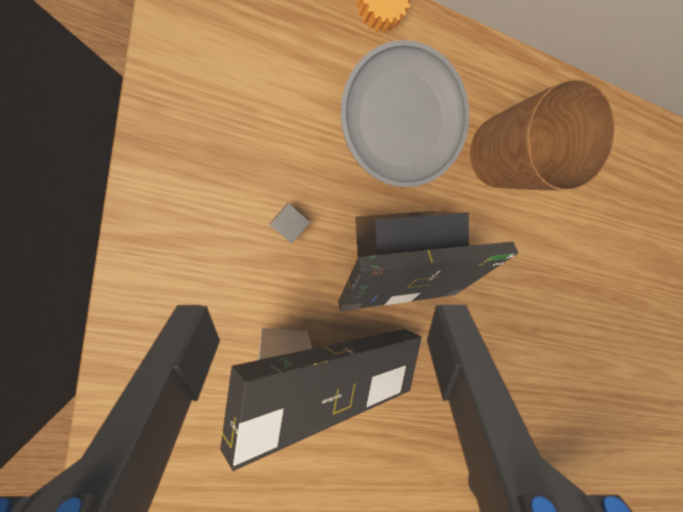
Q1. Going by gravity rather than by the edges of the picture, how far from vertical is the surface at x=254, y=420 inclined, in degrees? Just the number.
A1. 61

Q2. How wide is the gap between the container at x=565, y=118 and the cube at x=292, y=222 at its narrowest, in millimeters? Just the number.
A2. 204

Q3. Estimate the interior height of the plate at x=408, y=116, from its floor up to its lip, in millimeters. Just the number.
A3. 15

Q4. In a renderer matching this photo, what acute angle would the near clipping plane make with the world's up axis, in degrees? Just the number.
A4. 74

